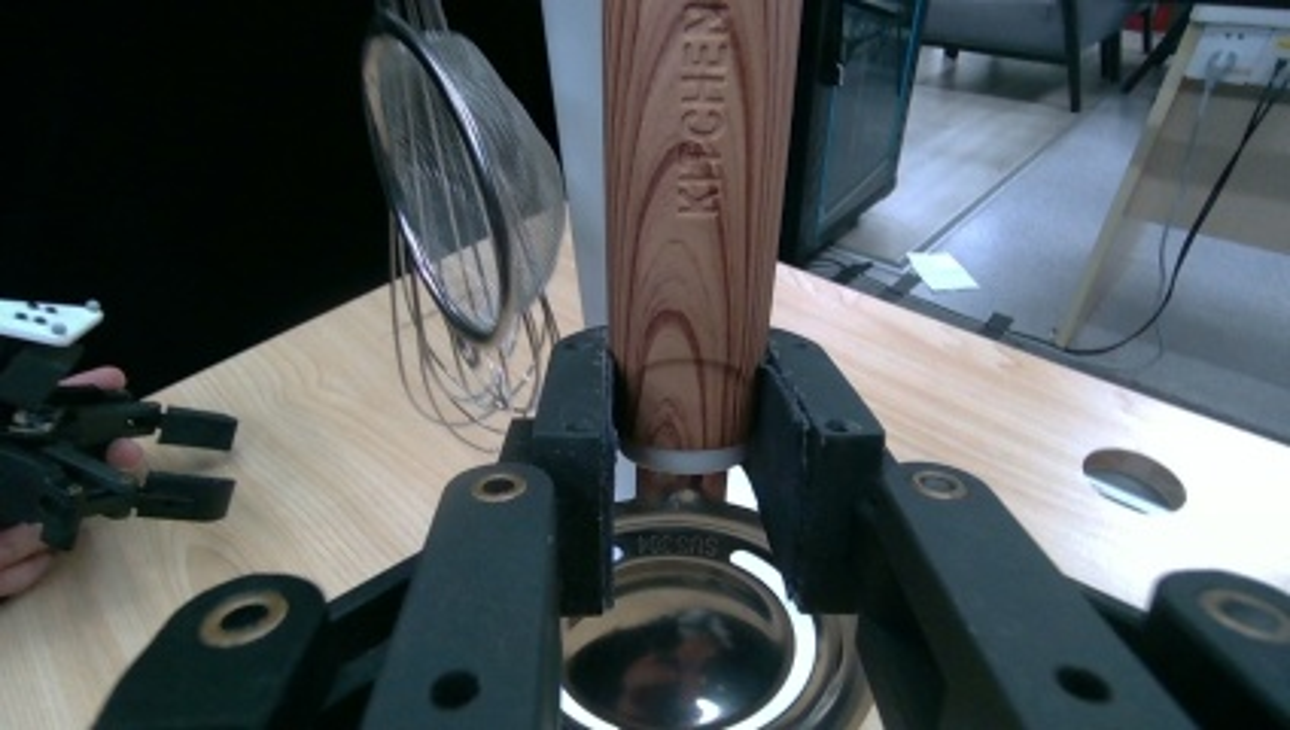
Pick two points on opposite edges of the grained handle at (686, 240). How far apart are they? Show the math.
True size ≈ 2.3 cm
Edges: (606, 240), (777, 240)
Size in pixels = 777 - 606 = 171 px
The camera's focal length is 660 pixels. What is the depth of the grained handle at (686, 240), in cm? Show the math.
Distance from the camera = focal length × true size / size in pixels = 660 × 2.3 / 171 = 8.9 cm
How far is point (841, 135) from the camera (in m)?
1.671
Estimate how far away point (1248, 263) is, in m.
1.734
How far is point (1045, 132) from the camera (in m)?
2.526
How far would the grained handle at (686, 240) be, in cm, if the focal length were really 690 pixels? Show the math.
Distance from the camera = focal length × true size / size in pixels = 690 × 2.3 / 171 = 9.3 cm
